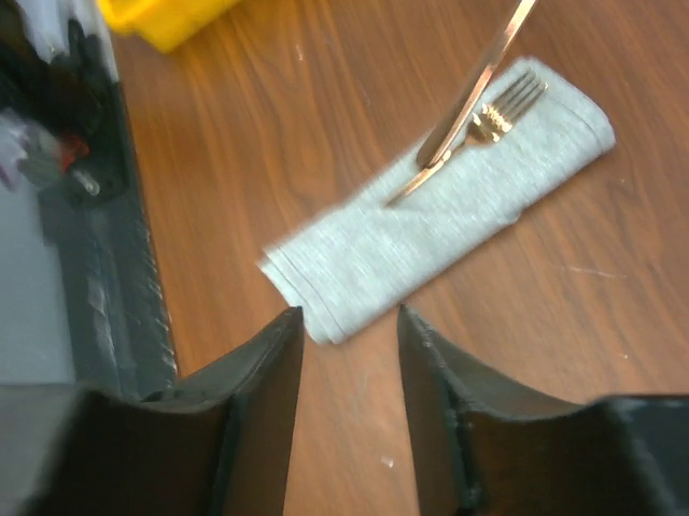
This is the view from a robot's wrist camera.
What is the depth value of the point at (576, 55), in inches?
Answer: Somewhere near 12.3 in.
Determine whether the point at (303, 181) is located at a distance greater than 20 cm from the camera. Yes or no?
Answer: Yes
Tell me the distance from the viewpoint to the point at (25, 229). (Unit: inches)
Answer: 17.9 in.
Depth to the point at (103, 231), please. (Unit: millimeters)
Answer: Its depth is about 420 mm.
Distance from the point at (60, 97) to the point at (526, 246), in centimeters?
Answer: Close to 42.9 cm.
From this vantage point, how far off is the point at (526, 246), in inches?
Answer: The camera is 11.9 in from the point at (526, 246).
